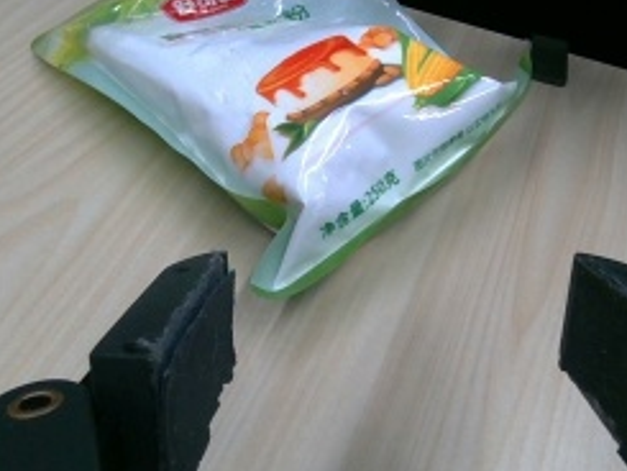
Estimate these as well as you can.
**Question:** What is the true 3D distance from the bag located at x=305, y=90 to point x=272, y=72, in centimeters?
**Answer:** about 1.6 cm

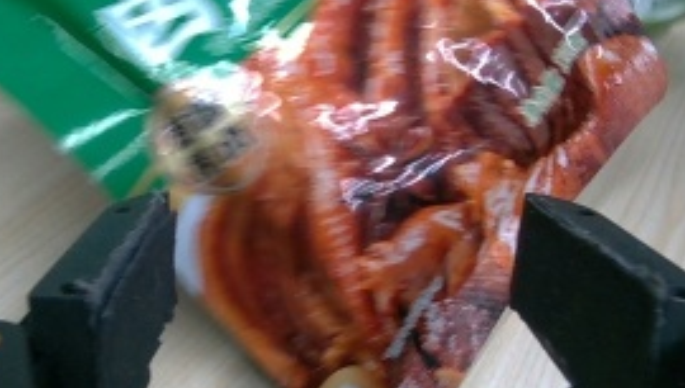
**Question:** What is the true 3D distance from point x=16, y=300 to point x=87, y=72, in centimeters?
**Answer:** about 6.0 cm

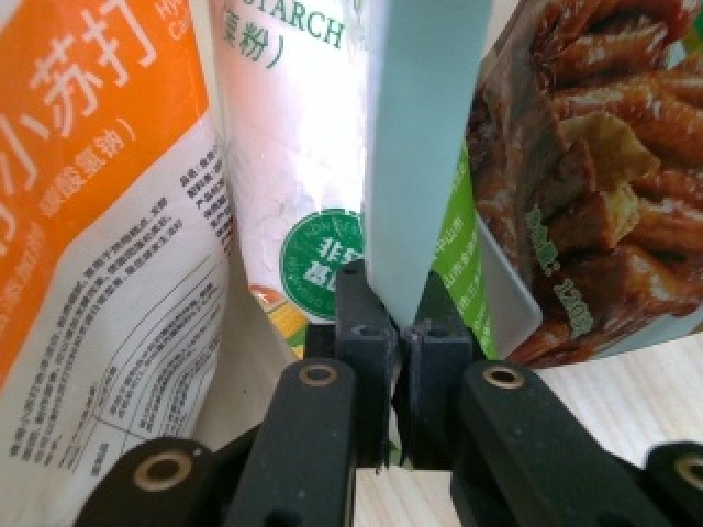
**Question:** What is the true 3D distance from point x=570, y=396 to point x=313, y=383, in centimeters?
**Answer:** about 13.9 cm

